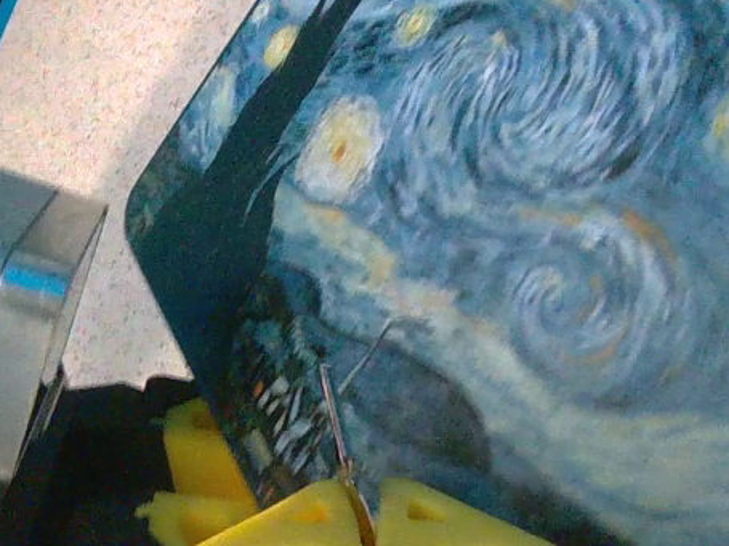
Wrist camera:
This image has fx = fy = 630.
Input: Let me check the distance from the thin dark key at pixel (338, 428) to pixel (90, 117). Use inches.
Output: 13.4
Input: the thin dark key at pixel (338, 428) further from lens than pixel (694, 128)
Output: Yes
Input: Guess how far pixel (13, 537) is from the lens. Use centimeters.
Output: 11.1
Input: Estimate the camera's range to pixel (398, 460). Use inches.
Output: 4.0
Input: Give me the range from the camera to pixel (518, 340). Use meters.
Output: 0.094
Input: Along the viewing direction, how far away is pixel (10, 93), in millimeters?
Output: 484
